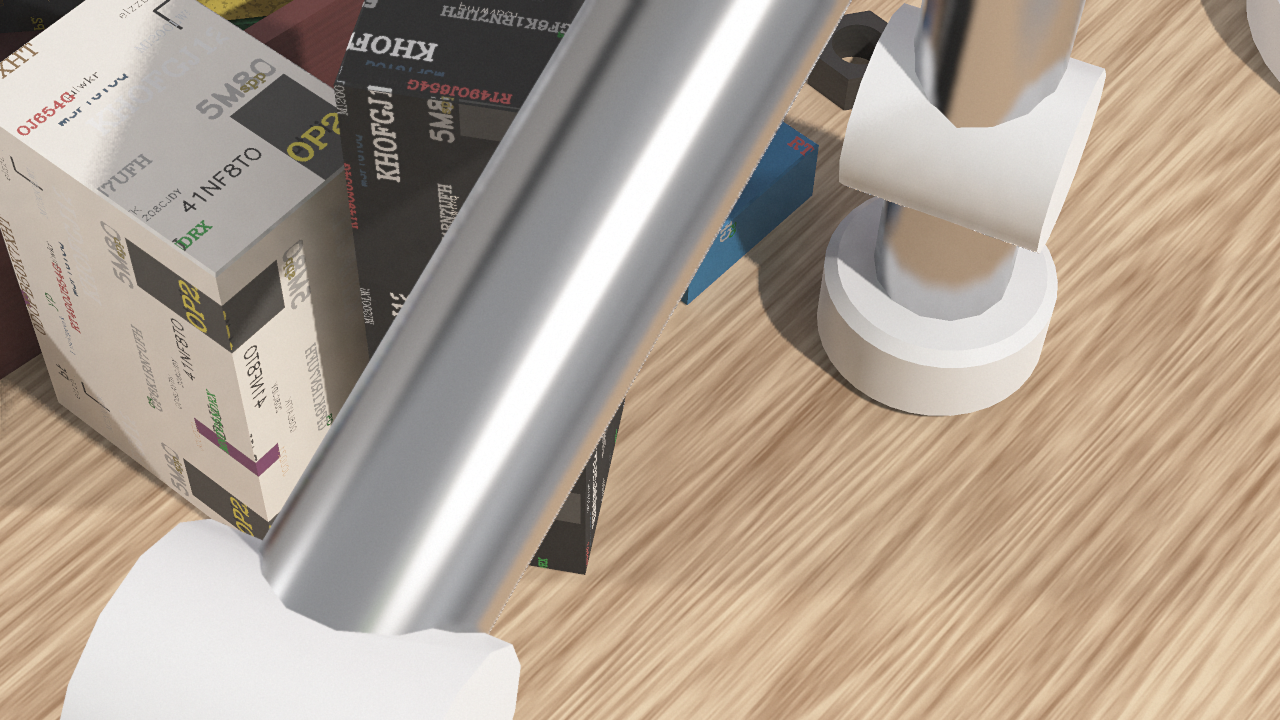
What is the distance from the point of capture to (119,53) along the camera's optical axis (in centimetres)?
61.3

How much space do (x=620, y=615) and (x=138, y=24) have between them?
0.230 metres

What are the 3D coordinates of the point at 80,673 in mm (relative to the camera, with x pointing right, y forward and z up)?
(-98, 382, -55)

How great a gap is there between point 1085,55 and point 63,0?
15.11 inches

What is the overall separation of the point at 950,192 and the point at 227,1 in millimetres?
303

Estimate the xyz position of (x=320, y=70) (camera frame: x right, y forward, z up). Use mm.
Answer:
(-110, 750, 99)

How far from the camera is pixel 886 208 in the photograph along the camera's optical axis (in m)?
0.695

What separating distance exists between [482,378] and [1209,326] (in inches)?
16.76

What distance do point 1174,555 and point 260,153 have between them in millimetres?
317

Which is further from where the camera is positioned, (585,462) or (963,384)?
(963,384)

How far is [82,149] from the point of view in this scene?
592mm

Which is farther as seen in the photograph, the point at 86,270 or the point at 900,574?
the point at 900,574

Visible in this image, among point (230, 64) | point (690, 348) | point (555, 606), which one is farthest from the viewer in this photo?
point (690, 348)

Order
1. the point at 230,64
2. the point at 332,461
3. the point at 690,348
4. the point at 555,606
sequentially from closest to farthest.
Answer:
1. the point at 332,461
2. the point at 230,64
3. the point at 555,606
4. the point at 690,348

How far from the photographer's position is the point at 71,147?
1.943 feet

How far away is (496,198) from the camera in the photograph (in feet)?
1.330

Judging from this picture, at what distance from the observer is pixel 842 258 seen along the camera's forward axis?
0.723 meters

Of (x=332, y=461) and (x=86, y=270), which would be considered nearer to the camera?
(x=332, y=461)

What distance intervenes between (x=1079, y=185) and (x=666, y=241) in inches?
16.42

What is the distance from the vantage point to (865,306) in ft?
2.333

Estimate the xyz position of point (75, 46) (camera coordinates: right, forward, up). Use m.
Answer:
(-0.159, 0.614, 0.088)

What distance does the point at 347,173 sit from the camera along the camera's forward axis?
0.550m

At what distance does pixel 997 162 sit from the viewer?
638 millimetres
